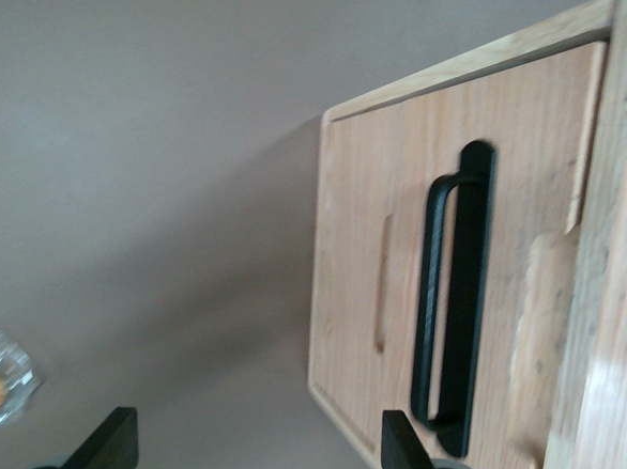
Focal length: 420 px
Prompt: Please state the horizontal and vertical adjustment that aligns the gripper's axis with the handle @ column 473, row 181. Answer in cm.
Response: right: 11 cm, up: 9 cm

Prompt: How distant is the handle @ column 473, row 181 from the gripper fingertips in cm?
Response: approximately 16 cm

